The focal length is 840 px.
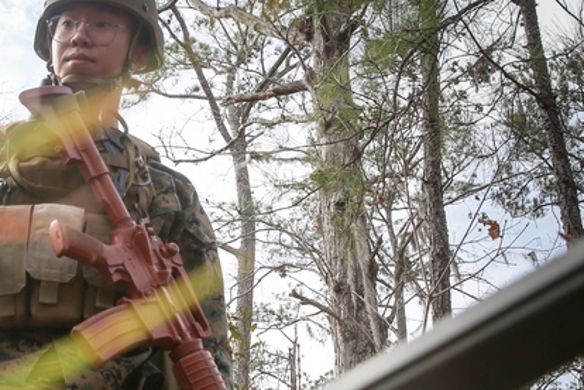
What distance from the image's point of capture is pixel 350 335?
5604 millimetres

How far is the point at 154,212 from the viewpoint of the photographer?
2.64m

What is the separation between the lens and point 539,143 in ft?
17.0

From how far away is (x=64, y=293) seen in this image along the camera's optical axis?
220 centimetres

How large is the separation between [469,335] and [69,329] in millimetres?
1710

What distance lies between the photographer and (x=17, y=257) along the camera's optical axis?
2115 mm

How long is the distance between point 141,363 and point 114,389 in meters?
0.10

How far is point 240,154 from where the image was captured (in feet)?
28.7

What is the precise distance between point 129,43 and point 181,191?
586 millimetres

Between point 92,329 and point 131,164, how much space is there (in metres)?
0.72

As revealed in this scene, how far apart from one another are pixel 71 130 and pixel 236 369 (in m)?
7.70

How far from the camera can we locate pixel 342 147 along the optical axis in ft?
18.5

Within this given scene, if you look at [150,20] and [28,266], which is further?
[150,20]

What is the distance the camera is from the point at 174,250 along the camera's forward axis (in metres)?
2.42

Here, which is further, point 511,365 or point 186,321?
point 186,321

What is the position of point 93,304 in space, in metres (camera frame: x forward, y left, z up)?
(2.24, 0.54, -0.30)

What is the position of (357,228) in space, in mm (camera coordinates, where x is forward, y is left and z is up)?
(5381, -389, -212)

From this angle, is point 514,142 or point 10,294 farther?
point 514,142

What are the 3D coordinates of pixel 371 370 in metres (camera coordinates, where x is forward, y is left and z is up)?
(0.71, -0.06, -0.15)

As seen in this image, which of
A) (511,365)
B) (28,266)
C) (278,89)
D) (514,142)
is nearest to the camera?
(511,365)

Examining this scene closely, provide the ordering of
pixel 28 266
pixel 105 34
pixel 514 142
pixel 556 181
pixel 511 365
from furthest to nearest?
pixel 514 142 → pixel 556 181 → pixel 105 34 → pixel 28 266 → pixel 511 365

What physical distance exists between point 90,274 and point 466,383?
65.0 inches

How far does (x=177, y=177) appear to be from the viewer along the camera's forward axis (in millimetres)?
2807
